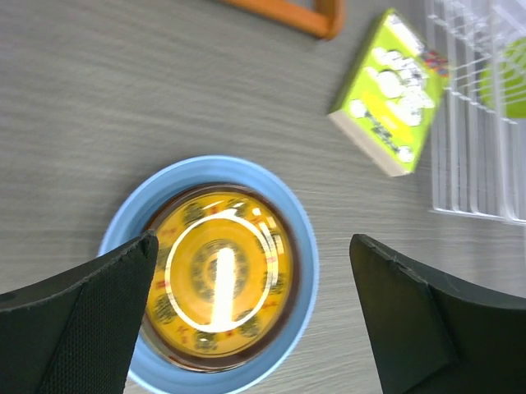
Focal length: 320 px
Moving straight along its axis, the tool tip reaches the level of the amber plate @ (209,324) after 0.9 cm.
The larger light blue plate @ (150,371) lies roughly 16.7 cm from the fingertips.
Aligning the TCP with the amber plate @ (209,324) requires a shift to the left.
